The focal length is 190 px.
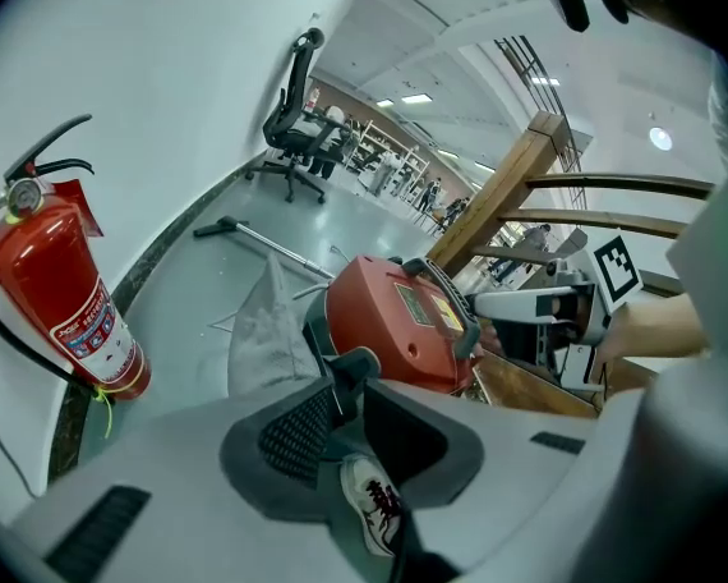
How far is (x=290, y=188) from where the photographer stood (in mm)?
1190

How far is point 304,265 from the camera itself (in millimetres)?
748

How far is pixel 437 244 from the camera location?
1020mm

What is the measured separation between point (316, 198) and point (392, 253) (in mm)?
822

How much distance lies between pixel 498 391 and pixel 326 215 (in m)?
1.521

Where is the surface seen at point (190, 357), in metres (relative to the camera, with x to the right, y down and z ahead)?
(-0.418, 0.167, 0.353)

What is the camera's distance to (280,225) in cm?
96.5

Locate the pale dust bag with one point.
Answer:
(267, 334)

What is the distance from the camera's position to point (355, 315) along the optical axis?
181 mm

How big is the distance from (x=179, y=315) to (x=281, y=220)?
781 millimetres

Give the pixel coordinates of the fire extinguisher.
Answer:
[61, 297]

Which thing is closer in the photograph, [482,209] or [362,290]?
[362,290]

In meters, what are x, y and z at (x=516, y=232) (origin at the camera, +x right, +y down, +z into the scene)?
(3.643, -1.366, 3.872)

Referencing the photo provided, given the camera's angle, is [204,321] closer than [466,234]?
Yes

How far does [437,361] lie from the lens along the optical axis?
0.571ft

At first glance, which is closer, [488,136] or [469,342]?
[469,342]

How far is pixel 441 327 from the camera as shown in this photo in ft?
0.737

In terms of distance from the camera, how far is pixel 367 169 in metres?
4.867

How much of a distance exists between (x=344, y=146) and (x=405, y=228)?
1.630 meters
